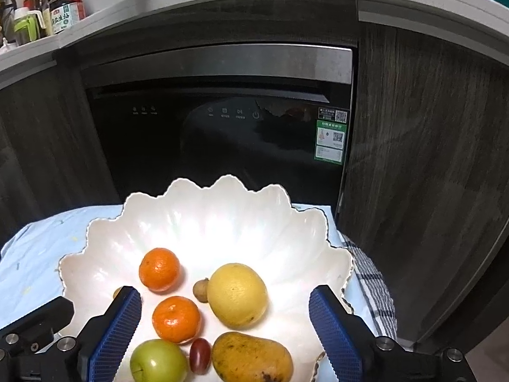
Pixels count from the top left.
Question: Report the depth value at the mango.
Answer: approximately 17.4 cm

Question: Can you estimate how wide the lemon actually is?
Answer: approximately 5.2 cm

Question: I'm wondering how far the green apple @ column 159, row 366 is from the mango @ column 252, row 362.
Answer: approximately 7.0 cm

